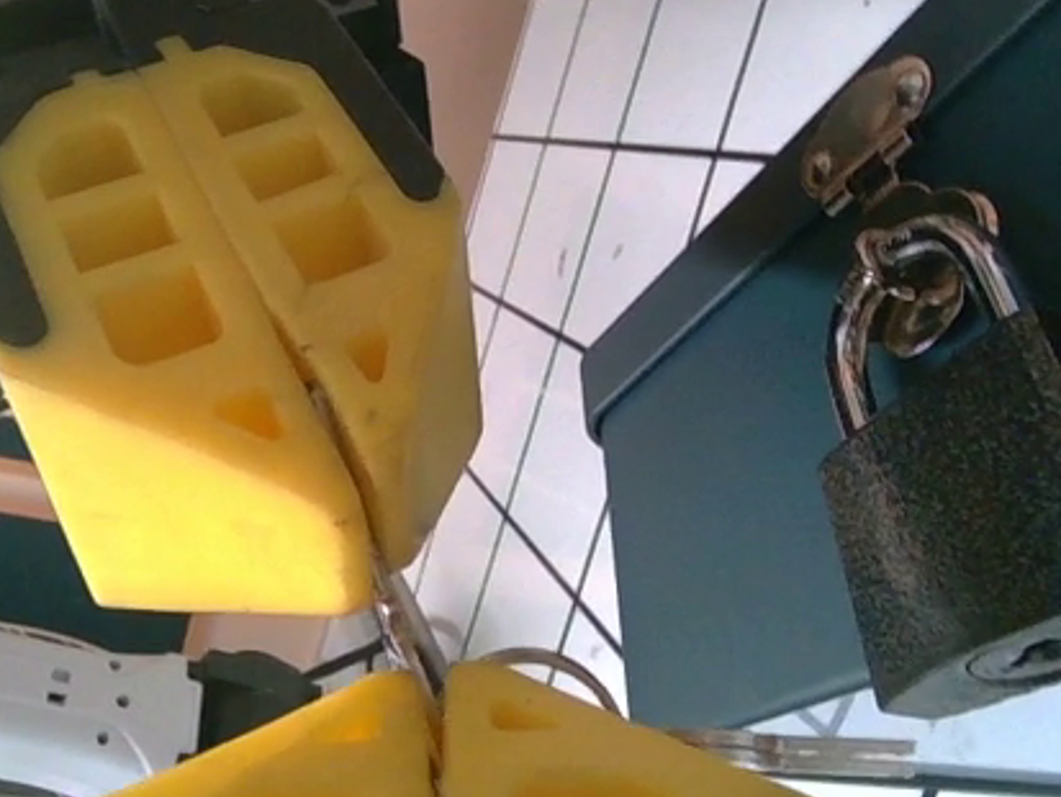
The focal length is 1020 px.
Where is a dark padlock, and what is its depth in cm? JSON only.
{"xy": [1003, 569], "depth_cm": 8.7}
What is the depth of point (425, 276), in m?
0.101
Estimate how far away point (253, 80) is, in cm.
11.8
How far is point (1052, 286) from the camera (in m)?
0.101
